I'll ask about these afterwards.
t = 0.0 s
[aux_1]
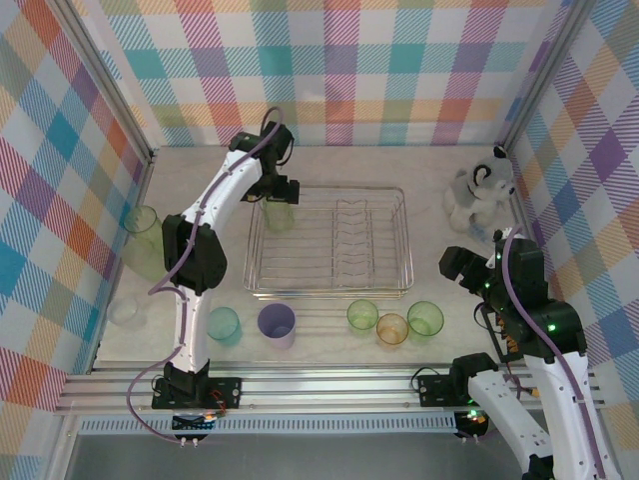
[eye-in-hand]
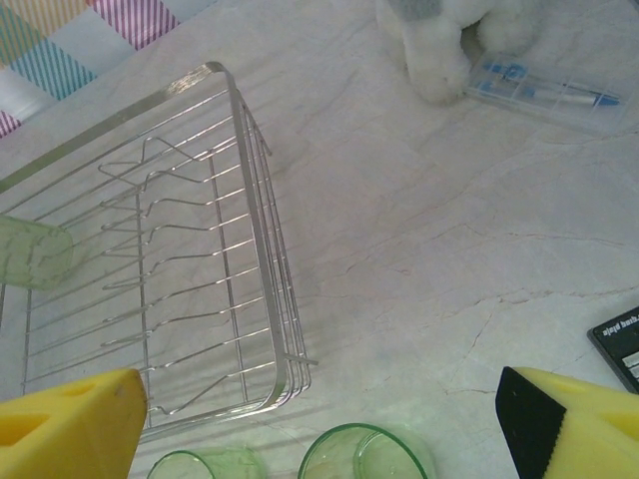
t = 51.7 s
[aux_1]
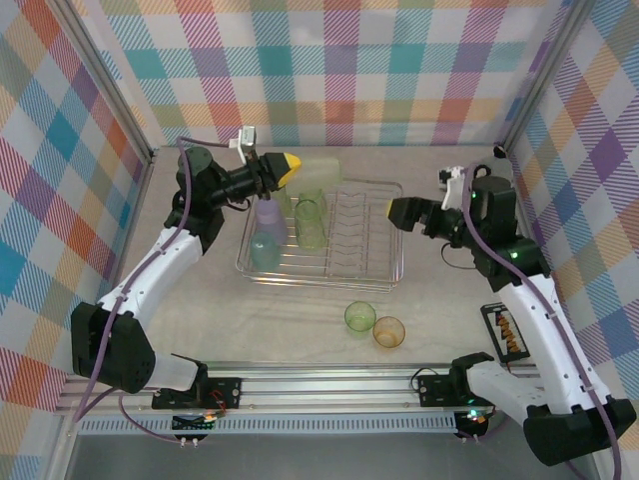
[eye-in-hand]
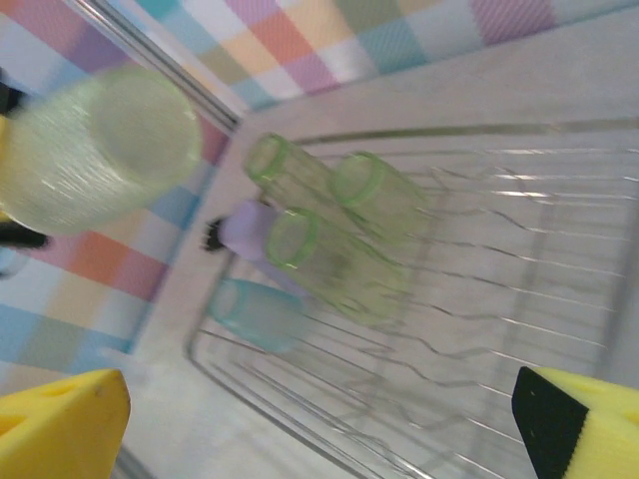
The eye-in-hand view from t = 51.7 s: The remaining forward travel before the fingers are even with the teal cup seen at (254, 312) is 30 cm.
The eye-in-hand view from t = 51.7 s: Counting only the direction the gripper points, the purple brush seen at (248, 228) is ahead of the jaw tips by 32 cm.
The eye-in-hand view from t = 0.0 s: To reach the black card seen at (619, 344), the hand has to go right.
